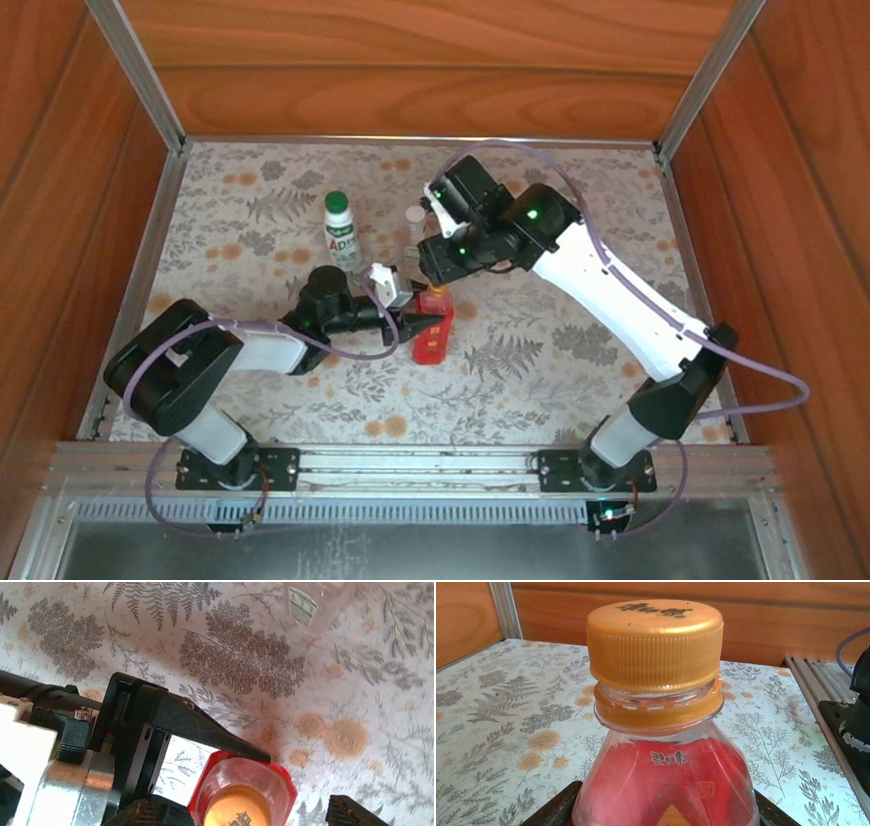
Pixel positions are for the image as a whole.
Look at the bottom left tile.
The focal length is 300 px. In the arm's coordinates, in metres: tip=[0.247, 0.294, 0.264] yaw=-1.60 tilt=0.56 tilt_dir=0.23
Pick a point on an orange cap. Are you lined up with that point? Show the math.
Orange cap: pixel (236, 822)
Where the gripper would land: (254, 790)
Error right in the picture: about -0.007 m
Error up in the picture: about -0.013 m
Picture right, in the arm's axes = (cos(yaw), sin(yaw)) = (cos(-1.60), sin(-1.60)) = (-0.029, -1.000)
Picture up, in the arm's axes = (-sin(yaw), cos(yaw)) = (1.000, -0.029)
Move = error right * picture right + error up * picture up = -0.007 * (-0.029, -1.000) + (-0.013) * (1.000, -0.029) = (-0.013, 0.007) m
New position = tip + move = (0.247, 0.294) + (-0.013, 0.007) = (0.234, 0.301) m
Length of the move = sqrt((-0.013)^2 + 0.007^2) = 0.015 m
Lined up (within 0.02 m)? 0.015 < 0.02, so yes
